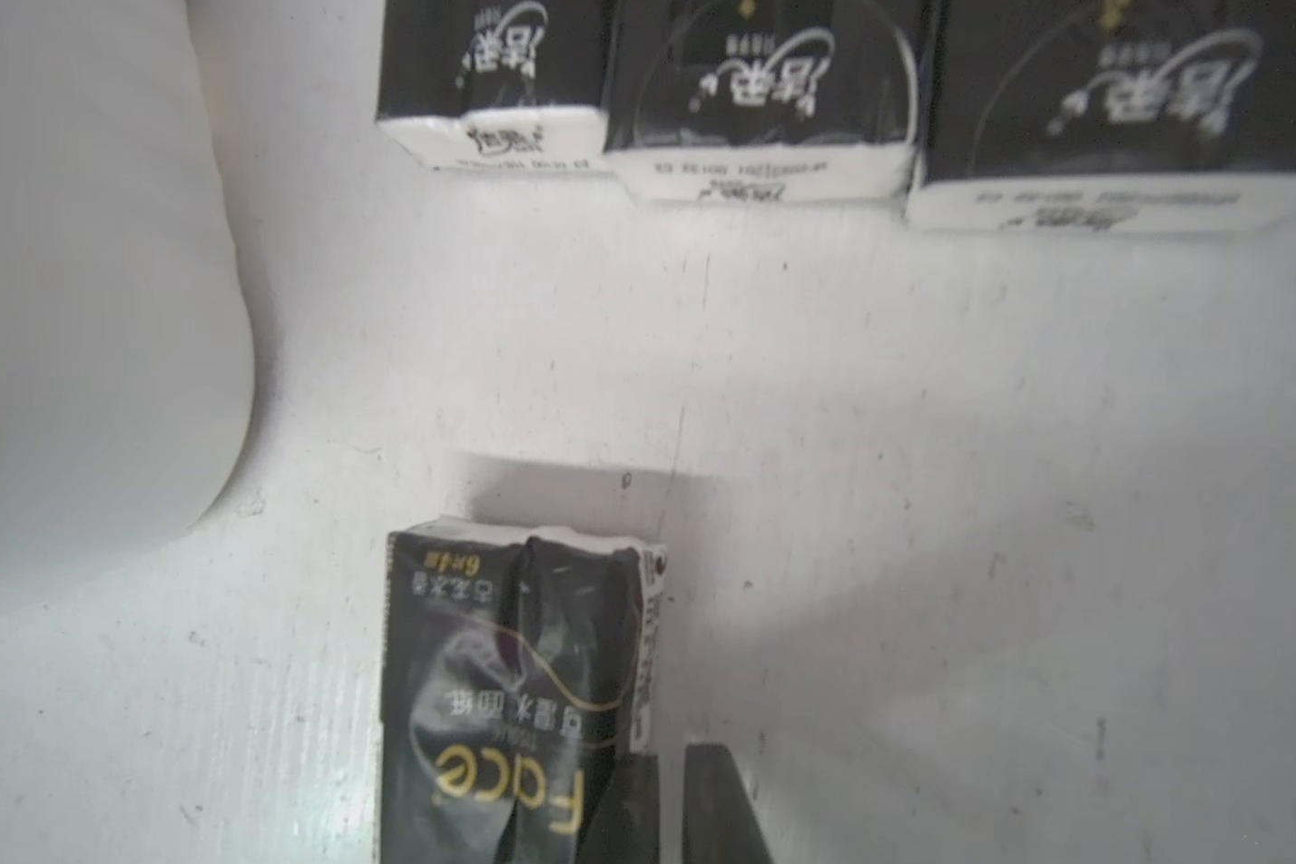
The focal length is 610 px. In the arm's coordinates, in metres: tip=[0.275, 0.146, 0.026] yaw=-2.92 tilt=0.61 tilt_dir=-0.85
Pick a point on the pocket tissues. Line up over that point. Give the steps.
Pocket tissues: at (515, 731)
Spot straight below the gripper: (668, 722)
Error right in the image ~ -0.014 m
Error up in the image ~ 0.008 m
Image right, in the arm's axes = (cos(yaw), sin(yaw)) = (cos(-2.92), sin(-2.92)) = (-0.976, -0.220)
Image up, in the arm's axes = (-sin(yaw), cos(yaw)) = (0.220, -0.976)
Move = error right * image right + error up * image up = -0.014 * (-0.976, -0.220) + 0.008 * (0.220, -0.976) = (0.015, -0.005) m
Target = tip + move = (0.275, 0.146) + (0.015, -0.005) = (0.290, 0.141) m
Distance to move = sqrt(0.015**2 + (-0.005)**2) = 0.016 m
Lined up before moving (within 0.02 m)? 0.016 < 0.02, so yes
